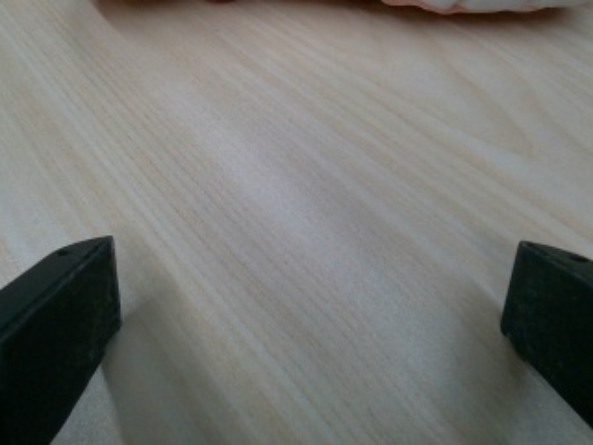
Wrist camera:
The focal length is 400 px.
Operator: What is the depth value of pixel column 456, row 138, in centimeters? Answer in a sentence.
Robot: The image puts pixel column 456, row 138 at a depth of 12.8 cm.
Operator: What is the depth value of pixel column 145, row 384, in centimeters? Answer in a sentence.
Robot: The image puts pixel column 145, row 384 at a depth of 9.0 cm.
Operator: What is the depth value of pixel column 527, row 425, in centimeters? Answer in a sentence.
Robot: The image puts pixel column 527, row 425 at a depth of 9.1 cm.
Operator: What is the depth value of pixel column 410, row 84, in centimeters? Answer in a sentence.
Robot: The image puts pixel column 410, row 84 at a depth of 13.7 cm.
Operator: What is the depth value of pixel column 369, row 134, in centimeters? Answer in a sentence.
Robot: The image puts pixel column 369, row 134 at a depth of 12.6 cm.
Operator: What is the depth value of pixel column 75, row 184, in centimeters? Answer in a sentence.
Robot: The image puts pixel column 75, row 184 at a depth of 11.2 cm.
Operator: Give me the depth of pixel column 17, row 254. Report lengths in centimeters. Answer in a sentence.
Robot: The camera is separated from pixel column 17, row 254 by 10.1 cm.
